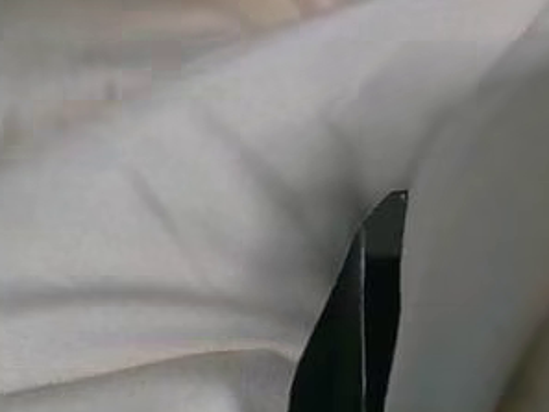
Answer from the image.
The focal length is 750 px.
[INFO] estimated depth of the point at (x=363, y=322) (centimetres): 7.1
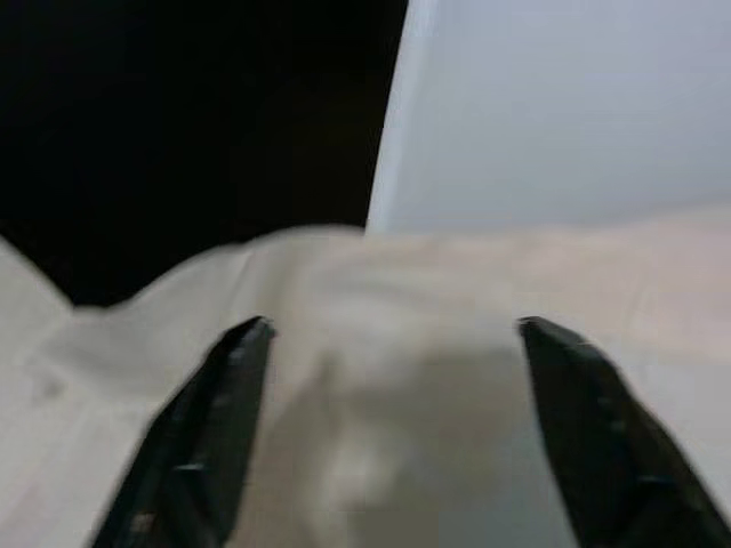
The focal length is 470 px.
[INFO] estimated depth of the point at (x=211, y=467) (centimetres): 7.3
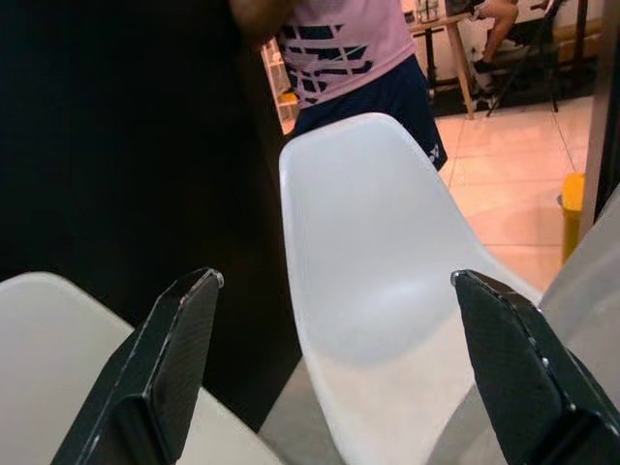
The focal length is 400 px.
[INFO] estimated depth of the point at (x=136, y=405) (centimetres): 6.6
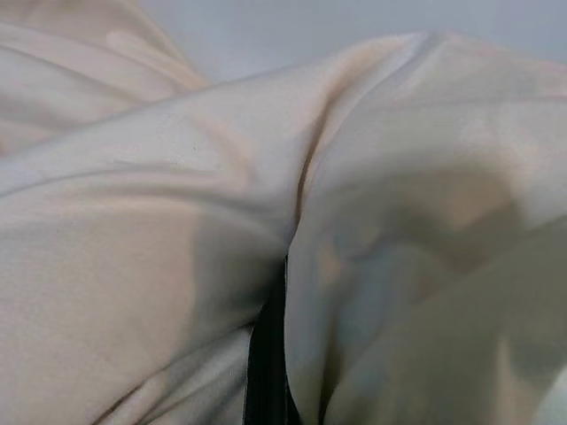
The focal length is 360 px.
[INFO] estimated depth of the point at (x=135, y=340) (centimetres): 6.8
